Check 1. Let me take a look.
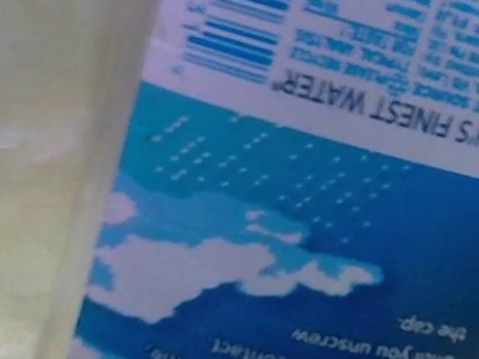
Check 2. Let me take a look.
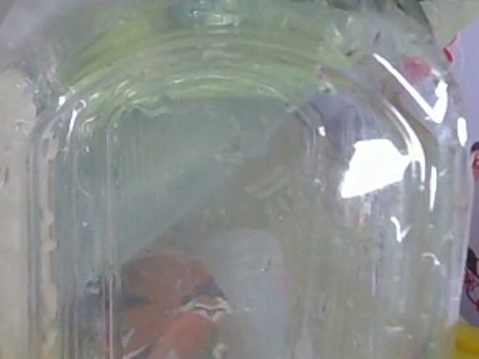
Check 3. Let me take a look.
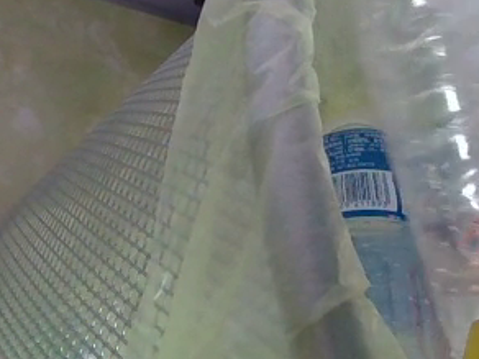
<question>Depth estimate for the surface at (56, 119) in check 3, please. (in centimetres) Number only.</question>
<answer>41.7</answer>
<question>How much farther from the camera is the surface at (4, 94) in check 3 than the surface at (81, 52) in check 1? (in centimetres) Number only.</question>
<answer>28.7</answer>
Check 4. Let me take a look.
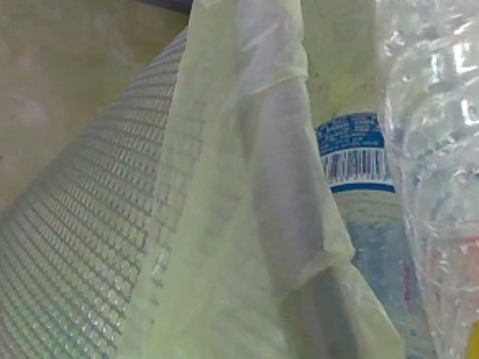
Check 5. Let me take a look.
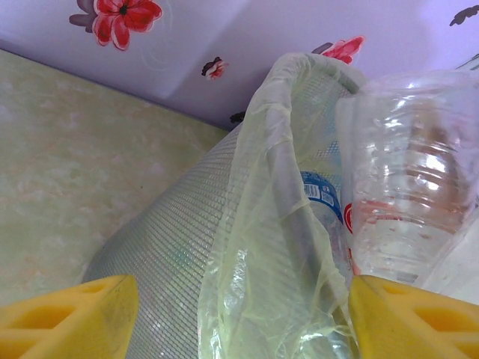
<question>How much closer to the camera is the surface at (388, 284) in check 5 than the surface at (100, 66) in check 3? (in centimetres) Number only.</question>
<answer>38.1</answer>
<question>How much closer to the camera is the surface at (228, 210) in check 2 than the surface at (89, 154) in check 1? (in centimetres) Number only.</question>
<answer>4.6</answer>
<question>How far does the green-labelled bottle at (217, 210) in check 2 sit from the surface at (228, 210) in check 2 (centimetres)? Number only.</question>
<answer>0.1</answer>
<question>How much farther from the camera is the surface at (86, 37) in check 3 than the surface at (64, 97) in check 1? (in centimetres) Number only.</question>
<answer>35.4</answer>
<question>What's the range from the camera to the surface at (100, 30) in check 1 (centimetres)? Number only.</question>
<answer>10.6</answer>
